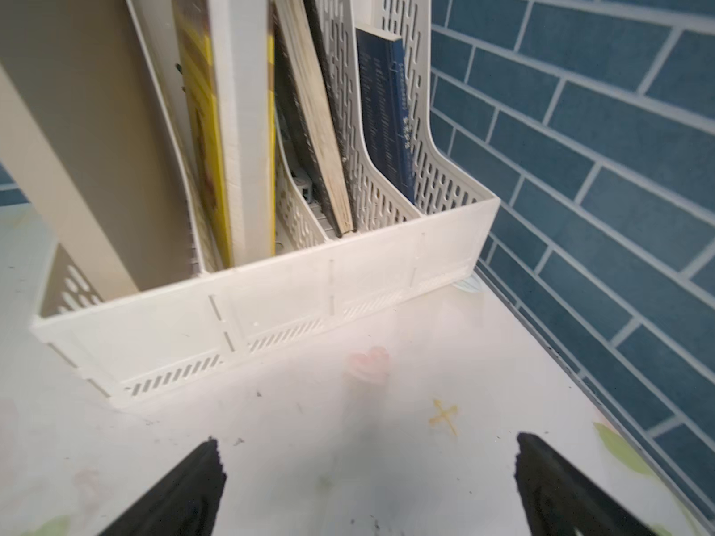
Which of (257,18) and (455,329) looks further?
(455,329)

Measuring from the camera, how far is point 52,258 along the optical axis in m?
0.19

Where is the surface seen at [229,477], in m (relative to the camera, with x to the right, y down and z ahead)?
(-0.083, 0.127, 0.193)

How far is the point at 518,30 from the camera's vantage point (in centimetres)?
31.0

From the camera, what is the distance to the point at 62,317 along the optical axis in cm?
16.0

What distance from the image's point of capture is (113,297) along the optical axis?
0.605ft

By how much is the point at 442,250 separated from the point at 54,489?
0.31 meters

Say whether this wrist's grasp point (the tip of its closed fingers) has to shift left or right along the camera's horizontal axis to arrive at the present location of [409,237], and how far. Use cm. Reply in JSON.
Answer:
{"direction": "right", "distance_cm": 4.0}

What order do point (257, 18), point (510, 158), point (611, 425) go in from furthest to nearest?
1. point (510, 158)
2. point (611, 425)
3. point (257, 18)

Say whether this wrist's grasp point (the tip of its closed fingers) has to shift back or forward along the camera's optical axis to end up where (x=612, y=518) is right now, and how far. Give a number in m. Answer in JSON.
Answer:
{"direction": "back", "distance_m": 0.034}

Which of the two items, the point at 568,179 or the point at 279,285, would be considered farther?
the point at 568,179

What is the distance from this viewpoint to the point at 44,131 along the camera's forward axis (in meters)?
0.13

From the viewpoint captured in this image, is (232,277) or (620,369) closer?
(232,277)

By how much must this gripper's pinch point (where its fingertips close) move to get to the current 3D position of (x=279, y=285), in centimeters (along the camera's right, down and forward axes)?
(-5.5, -4.2, 11.2)

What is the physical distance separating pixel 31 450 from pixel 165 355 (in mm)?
106

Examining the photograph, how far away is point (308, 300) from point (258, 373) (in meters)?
0.07

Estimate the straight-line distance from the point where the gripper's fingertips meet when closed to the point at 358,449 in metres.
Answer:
0.13

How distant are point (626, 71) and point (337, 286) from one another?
0.27 metres

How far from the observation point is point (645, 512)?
193mm

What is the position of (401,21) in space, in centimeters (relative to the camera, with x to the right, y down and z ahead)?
(4.3, -22.4, 30.0)

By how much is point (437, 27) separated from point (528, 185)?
0.815ft

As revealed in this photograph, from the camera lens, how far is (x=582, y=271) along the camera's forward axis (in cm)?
29.5

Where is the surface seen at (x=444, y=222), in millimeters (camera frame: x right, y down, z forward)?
(73, -35, 250)

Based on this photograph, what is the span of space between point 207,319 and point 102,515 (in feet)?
0.40

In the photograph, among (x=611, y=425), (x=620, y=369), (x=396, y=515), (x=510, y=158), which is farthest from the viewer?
(x=510, y=158)

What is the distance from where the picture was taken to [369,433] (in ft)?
0.71

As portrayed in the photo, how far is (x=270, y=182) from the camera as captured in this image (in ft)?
0.68
